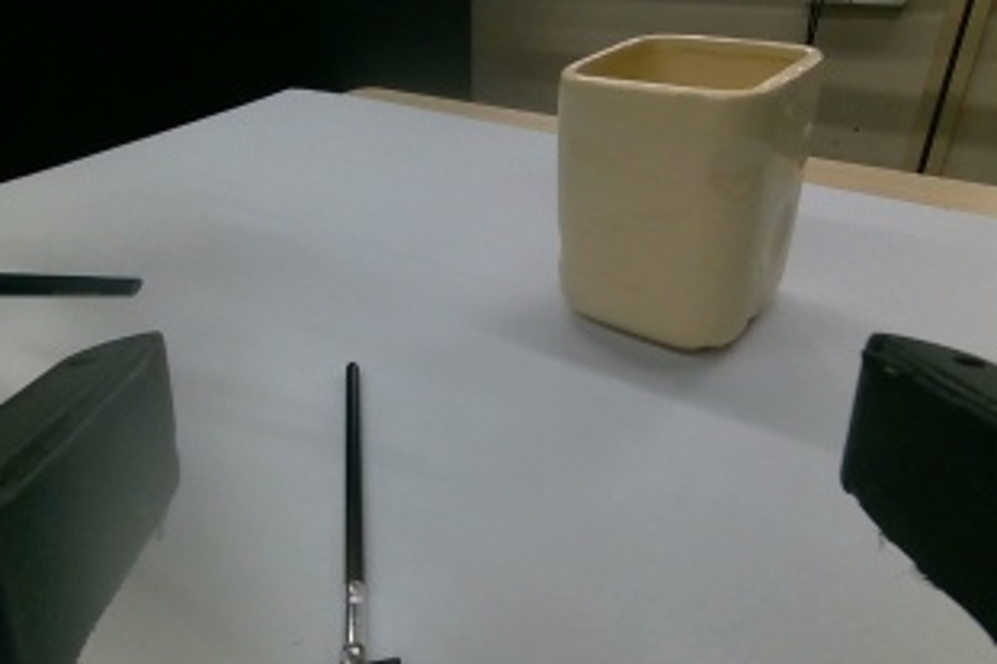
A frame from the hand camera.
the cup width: 9 centimeters.
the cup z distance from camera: 24 centimeters.
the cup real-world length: 13 centimeters.
